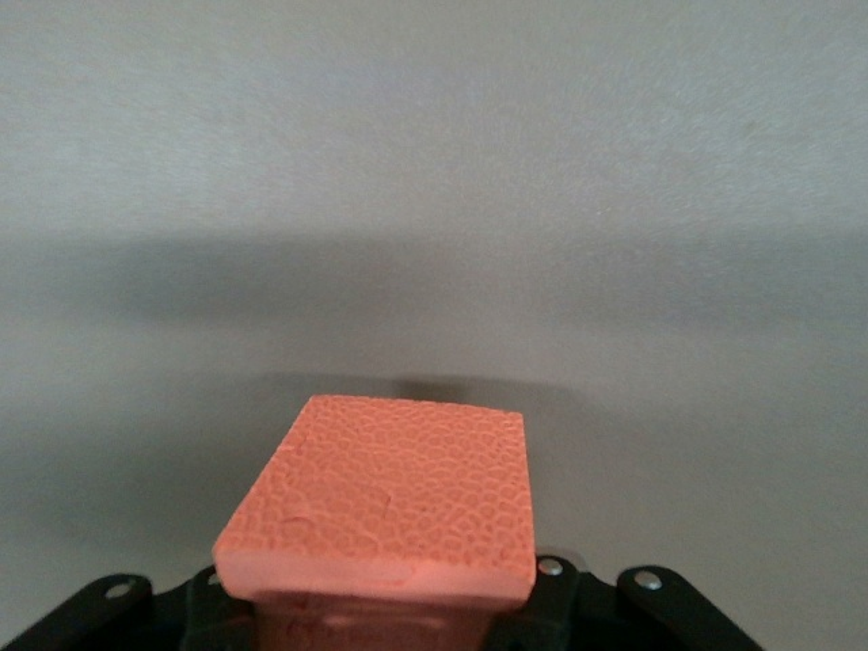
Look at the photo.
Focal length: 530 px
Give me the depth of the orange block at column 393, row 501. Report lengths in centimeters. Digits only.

11.6

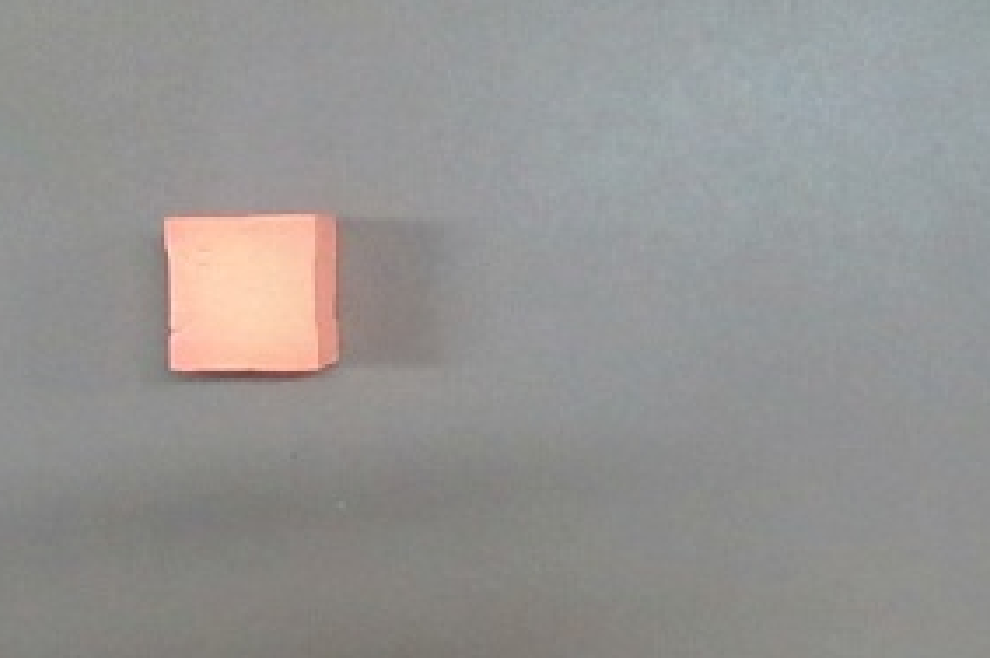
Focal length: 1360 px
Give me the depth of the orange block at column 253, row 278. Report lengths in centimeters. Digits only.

53.5

